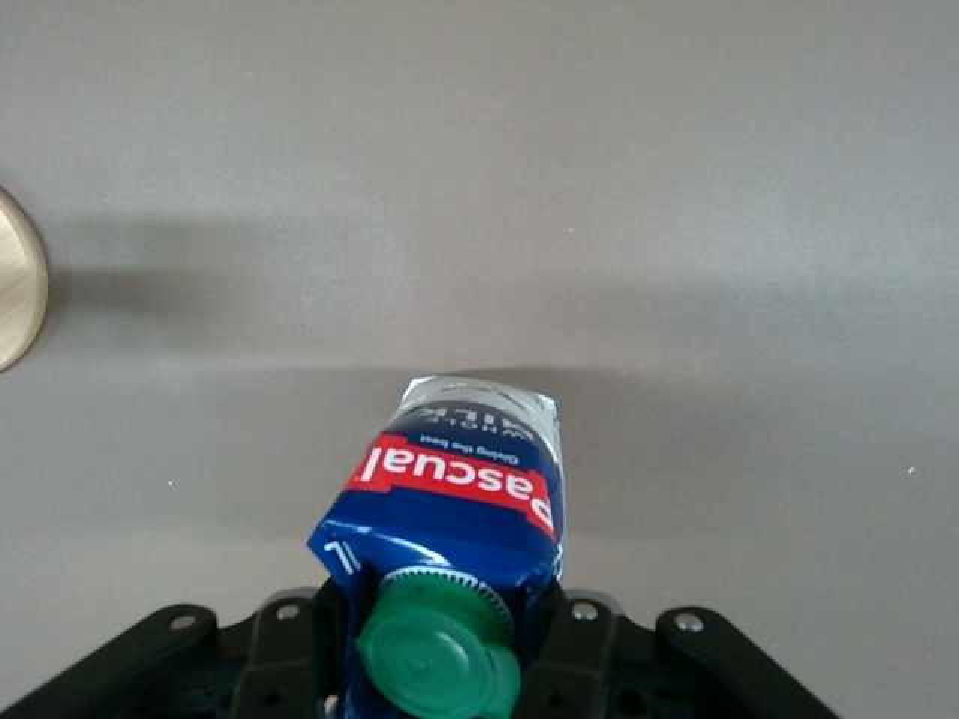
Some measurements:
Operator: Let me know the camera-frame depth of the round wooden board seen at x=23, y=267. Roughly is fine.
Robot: About 31 cm.
